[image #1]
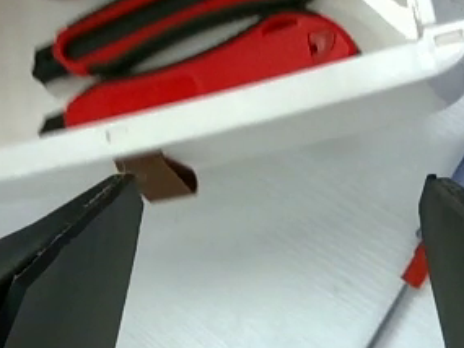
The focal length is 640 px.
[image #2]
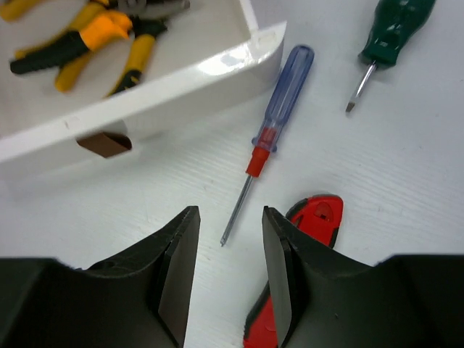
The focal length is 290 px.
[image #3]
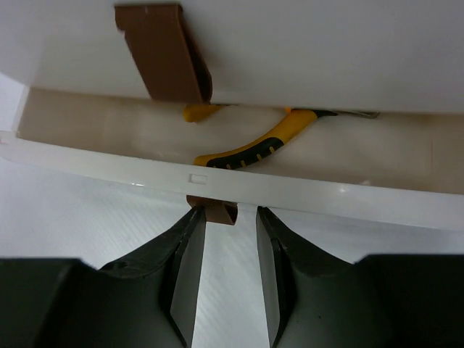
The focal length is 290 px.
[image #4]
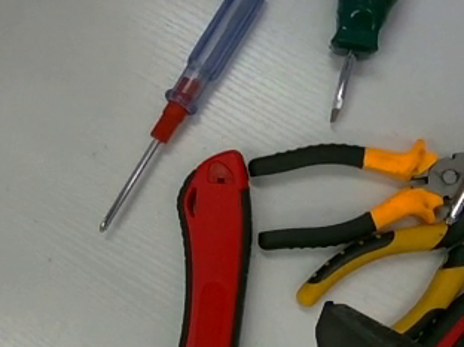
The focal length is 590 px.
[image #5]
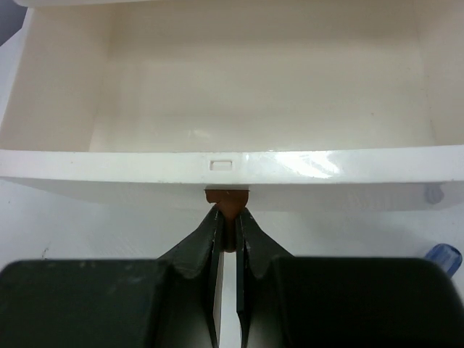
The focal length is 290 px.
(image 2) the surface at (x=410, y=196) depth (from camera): 21.4 cm
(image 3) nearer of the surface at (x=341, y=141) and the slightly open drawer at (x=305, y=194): the slightly open drawer at (x=305, y=194)
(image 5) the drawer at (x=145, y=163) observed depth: 11.8 cm
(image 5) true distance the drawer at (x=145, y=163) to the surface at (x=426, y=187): 11.5 cm
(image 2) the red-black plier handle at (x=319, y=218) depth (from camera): 20.6 cm
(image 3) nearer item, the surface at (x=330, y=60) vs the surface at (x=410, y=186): the surface at (x=330, y=60)
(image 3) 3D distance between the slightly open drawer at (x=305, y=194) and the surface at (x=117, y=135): 15.3 cm
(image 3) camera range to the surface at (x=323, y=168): 17.9 cm
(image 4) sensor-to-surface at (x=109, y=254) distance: 32.9 cm
